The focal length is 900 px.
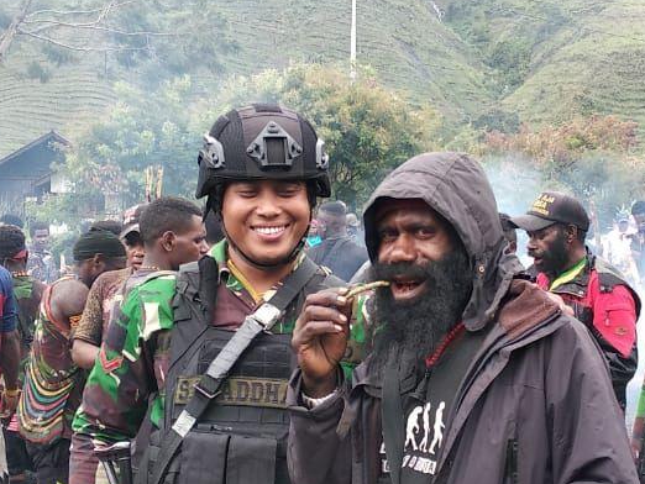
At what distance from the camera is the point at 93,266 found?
543 centimetres

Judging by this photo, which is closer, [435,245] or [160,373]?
[435,245]

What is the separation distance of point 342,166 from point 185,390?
24634 mm

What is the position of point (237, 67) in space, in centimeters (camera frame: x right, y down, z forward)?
(-472, -996, 5273)

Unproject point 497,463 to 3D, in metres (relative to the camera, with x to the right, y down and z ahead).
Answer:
(0.37, 0.47, 1.87)

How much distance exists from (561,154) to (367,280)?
137 ft

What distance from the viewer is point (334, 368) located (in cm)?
214

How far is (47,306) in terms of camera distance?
5.15 m

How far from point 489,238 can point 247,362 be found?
33.7 inches

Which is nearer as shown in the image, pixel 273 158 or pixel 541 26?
pixel 273 158

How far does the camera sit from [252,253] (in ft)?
8.52

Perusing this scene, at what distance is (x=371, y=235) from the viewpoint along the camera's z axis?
6.91 feet

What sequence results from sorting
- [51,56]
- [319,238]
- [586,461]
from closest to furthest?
[586,461] → [319,238] → [51,56]

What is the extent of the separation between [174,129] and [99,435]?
27342 mm

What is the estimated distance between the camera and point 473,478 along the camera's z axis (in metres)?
1.88

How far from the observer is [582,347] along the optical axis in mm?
1939

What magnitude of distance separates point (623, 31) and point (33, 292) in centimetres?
6845

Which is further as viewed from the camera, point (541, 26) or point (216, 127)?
point (541, 26)

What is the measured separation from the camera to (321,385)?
2.15 m

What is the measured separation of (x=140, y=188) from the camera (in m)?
29.8

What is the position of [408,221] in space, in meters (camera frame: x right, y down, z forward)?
(0.20, -0.05, 2.04)

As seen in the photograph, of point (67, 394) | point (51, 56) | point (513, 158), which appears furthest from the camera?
point (513, 158)

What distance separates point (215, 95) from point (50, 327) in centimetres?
2795
